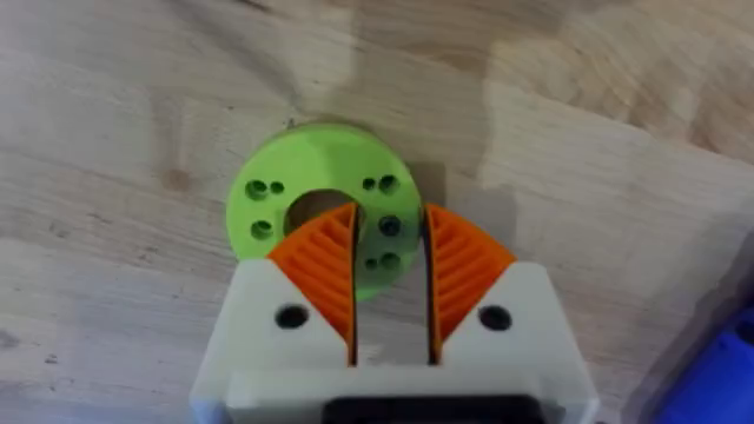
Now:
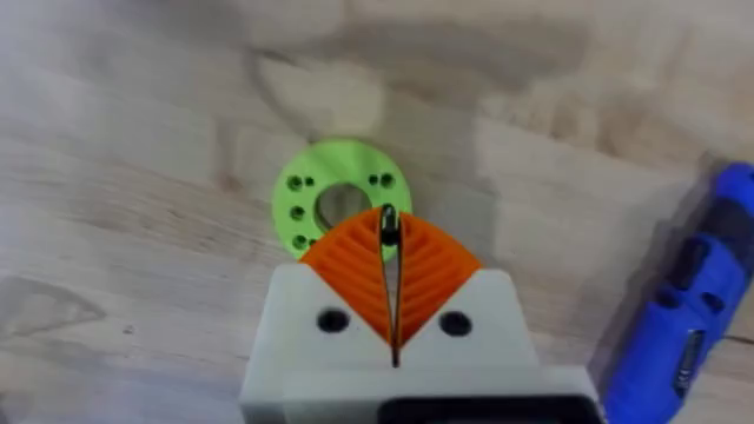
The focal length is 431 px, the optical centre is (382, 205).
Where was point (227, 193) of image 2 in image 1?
[172, 193]
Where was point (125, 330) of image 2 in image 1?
[47, 359]
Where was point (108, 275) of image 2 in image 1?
[17, 295]
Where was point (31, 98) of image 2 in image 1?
out of view
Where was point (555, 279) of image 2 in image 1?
[606, 304]
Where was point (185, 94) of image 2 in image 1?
[97, 49]
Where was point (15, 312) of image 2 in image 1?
out of view
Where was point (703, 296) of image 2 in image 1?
out of view
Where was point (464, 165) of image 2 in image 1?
[504, 159]
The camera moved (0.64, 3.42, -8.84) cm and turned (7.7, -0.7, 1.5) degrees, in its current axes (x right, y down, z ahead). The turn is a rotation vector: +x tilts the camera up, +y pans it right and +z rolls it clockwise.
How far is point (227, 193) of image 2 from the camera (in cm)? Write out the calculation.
Match in image 1: (172, 193)
Lens distortion: small
With the camera's turn undone = (172, 193) rotated by (-7.7, 0.7, -1.5) degrees = (178, 256)
Disparity in y = 256 - 193 = 63 px
Pixels from centre = 256 - 205 = 51 px
Depth = (focal length · move down - pixels from centre · move ahead) / disparity = (431 · 3.42 - 51 · (-8.84)) / 63 = (1474.02 - (-450.84)) / 63 = 1924.86 / 63 = 30.6 cm
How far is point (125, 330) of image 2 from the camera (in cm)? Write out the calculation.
Match in image 1: (47, 359)
Lens distortion: small
With the camera's turn undone = (47, 359) rotated by (-7.7, 0.7, -1.5) degrees = (40, 436)
Disparity in y = 436 - 330 = 106 px
Pixels from centre = 436 - 205 = 231 px
Depth = (focal length · move down - pixels from centre · move ahead) / disparity = (431 · 3.42 - 231 · (-8.84)) / 106 = (1474.02 - (-2042.04)) / 106 = 3516.06 / 106 = 33.2 cm
